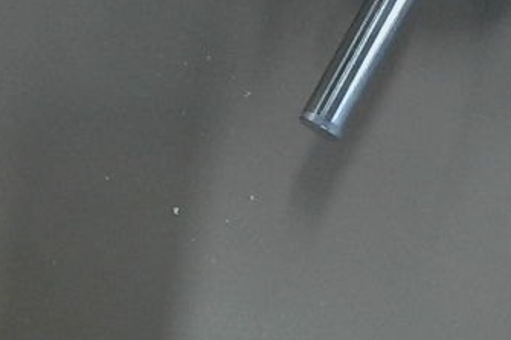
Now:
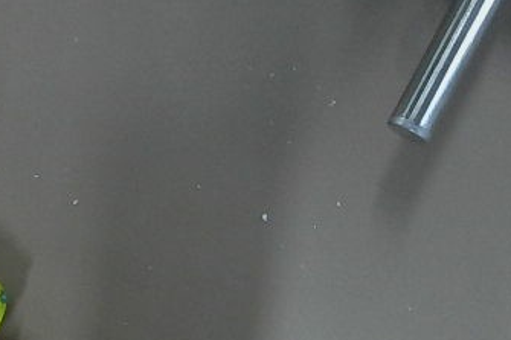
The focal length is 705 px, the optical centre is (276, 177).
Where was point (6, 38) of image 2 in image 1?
out of view
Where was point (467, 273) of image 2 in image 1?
[380, 269]
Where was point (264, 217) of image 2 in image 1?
[175, 210]
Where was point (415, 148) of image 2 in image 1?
[329, 143]
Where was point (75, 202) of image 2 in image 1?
out of view
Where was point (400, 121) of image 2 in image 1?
[311, 116]
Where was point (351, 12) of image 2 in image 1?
[268, 1]
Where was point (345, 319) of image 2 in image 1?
[257, 315]
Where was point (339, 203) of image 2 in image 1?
[253, 197]
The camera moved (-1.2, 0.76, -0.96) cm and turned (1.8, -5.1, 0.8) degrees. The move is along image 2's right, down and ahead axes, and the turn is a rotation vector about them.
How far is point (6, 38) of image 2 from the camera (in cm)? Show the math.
In image 1: out of view, so can't triangulate
Estimated depth: about 36.5 cm
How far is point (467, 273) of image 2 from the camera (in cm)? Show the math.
In image 1: (380, 269)
Lens distortion: small
Corrected for the turn = (380, 269) rotated by (-1.8, 5.1, -0.8) degrees = (447, 292)
Shift in x = 447 - 467 = -20 px
Pixels from centre = 447 - 276 = 171 px
Depth = (focal length * move right - pixels from centre * move ahead) / shift = (705 * (-1.2) - 171 * (-0.96)) / (-20) = (-846 - (-164.16)) / (-20) = -681.84 / (-20) = 34.1 cm
